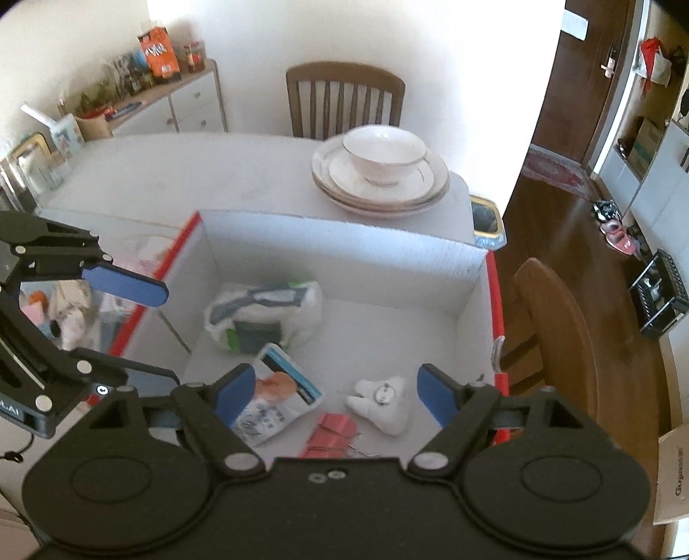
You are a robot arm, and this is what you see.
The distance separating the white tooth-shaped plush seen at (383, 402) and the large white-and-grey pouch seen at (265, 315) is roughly 0.128 metres.
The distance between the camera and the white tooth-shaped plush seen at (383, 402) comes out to 0.260 metres.
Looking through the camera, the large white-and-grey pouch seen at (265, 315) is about 0.278 metres away.
